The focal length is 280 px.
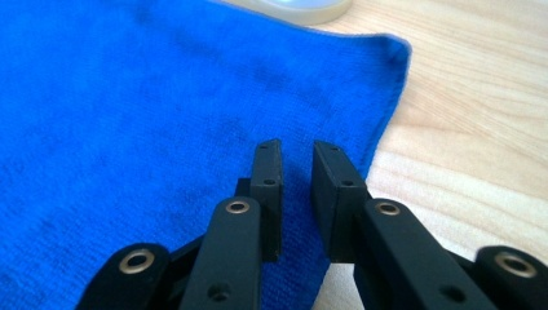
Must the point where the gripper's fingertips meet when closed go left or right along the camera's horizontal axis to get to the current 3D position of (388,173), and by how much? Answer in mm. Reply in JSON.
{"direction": "right", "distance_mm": 39}

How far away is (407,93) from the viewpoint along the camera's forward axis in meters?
0.140

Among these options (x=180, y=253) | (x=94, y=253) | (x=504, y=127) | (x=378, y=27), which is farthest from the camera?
(x=378, y=27)

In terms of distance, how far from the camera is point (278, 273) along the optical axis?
0.084 metres

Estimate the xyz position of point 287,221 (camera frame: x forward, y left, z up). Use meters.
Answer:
(0.092, -0.005, -0.022)

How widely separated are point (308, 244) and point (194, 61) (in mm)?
111

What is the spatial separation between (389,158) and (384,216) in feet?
0.201

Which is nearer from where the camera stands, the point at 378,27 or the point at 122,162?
the point at 122,162

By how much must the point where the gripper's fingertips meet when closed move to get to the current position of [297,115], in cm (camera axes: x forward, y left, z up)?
(1.0, -0.2, 2.4)

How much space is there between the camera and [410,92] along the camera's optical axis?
141 mm

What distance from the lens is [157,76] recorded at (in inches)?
5.58

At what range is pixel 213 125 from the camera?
0.127m

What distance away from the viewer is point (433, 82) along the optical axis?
14.5 cm

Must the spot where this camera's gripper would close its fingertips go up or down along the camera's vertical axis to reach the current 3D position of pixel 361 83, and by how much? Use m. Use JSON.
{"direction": "up", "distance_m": 0.042}

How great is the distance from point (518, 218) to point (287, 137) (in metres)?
0.095

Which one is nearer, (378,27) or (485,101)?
(485,101)

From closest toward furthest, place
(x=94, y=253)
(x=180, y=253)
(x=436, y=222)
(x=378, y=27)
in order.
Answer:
(x=180, y=253) < (x=94, y=253) < (x=436, y=222) < (x=378, y=27)

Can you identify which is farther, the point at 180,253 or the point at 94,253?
the point at 94,253

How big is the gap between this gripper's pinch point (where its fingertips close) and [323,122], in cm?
2.7

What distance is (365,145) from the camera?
0.123 m

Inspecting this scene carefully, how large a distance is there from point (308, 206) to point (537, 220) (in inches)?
3.57

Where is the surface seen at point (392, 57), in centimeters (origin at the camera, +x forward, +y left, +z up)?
(14.6, -6.2, 5.1)

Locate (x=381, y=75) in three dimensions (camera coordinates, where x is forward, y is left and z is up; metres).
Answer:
(0.143, -0.055, 0.040)

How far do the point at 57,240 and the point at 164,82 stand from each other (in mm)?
84

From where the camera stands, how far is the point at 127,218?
91mm

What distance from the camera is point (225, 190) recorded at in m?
0.096
